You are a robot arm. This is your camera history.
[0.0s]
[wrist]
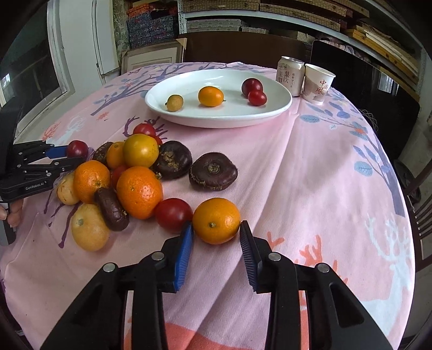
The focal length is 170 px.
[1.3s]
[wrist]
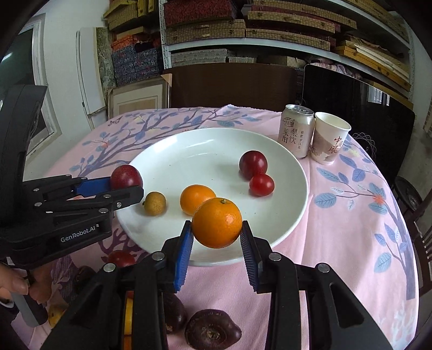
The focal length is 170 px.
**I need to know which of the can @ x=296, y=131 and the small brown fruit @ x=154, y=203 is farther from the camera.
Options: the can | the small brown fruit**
the can

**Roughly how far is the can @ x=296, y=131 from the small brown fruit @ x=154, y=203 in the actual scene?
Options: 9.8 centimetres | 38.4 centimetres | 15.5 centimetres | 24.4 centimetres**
24.4 centimetres

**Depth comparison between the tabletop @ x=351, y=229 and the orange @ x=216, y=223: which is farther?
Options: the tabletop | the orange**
the tabletop

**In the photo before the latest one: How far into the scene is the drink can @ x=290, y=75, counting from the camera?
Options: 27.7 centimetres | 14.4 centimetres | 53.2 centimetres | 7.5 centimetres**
27.7 centimetres

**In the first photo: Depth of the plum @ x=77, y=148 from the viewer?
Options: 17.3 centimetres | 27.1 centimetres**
17.3 centimetres

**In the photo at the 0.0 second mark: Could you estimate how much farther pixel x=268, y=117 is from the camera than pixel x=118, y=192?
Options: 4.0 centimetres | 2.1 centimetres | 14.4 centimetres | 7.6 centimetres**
7.6 centimetres

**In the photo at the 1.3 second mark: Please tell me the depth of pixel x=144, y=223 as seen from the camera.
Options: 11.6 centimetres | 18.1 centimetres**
18.1 centimetres

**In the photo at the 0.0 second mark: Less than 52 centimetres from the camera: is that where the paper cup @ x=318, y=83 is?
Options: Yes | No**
Yes

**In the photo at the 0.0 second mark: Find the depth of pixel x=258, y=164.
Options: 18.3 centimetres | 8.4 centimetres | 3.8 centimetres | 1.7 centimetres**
18.3 centimetres

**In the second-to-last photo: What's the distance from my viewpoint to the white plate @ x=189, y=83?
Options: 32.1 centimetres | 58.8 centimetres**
32.1 centimetres

